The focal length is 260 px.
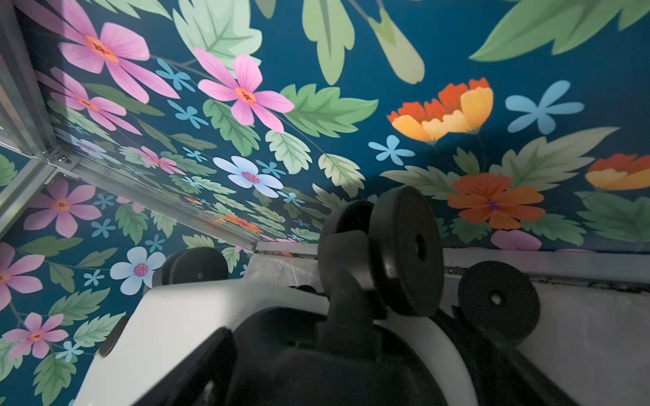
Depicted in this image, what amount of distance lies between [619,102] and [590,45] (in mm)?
35

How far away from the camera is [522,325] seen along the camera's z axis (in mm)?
172

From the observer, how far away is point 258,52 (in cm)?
15.4

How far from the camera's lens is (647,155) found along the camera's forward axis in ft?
0.381

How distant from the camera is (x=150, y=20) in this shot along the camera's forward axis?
0.534 ft

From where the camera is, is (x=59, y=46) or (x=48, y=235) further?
(x=48, y=235)

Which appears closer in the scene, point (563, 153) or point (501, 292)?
point (563, 153)

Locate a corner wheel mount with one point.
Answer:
(351, 352)

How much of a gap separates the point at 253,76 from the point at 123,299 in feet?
1.898

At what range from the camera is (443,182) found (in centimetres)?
19.8

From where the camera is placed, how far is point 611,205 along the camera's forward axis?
152 mm

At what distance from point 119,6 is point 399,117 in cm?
17.9

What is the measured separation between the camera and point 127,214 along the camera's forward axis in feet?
1.862

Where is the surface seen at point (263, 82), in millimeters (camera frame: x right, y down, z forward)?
(-40, -76, 174)

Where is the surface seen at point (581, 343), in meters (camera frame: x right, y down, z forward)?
(0.194, 0.100, 0.177)

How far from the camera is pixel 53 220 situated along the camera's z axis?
19.83 inches

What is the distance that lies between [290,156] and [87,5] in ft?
0.513

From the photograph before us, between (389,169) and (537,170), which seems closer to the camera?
(537,170)
